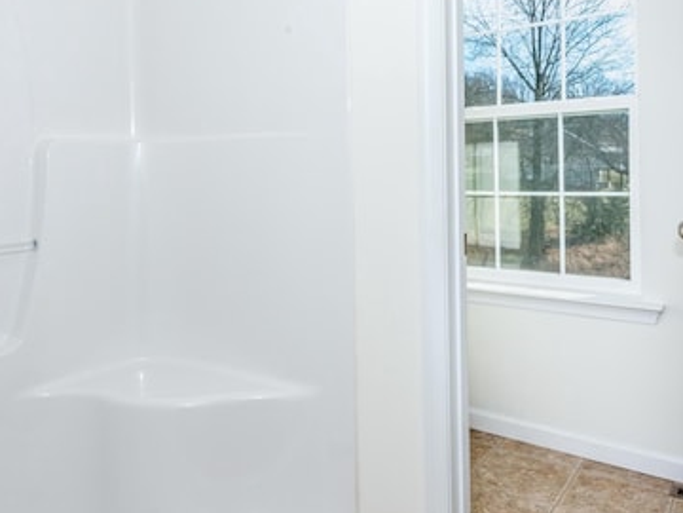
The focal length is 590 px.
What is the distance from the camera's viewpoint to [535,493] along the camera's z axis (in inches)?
82.9

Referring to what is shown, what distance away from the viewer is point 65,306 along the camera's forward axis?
1792 millimetres

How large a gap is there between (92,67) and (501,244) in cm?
179

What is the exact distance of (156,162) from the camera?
196cm

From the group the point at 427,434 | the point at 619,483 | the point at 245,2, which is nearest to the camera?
the point at 427,434

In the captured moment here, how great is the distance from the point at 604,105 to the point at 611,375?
1058 millimetres

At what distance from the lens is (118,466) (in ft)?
5.66

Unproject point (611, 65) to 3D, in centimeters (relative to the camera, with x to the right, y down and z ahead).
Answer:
(107, -76, 228)

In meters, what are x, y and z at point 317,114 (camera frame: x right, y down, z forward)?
(-0.06, -0.38, 1.58)

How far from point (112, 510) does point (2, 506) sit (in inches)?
11.0

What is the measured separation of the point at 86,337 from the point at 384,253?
1.00 m

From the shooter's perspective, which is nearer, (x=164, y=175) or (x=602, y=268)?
(x=164, y=175)

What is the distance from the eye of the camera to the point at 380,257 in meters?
1.50

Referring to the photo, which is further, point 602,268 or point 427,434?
point 602,268

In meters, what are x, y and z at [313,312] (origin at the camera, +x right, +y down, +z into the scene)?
(-0.08, 0.15, 1.64)

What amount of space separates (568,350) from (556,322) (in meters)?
0.12

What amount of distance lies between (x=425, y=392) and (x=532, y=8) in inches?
72.5

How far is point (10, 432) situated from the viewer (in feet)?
5.33

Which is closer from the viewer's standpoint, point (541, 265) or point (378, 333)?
point (378, 333)

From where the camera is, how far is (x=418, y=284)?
143 centimetres

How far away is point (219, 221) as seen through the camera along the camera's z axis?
1.83 meters

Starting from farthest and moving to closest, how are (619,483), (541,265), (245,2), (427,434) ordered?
(541,265), (619,483), (245,2), (427,434)

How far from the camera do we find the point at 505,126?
2563mm
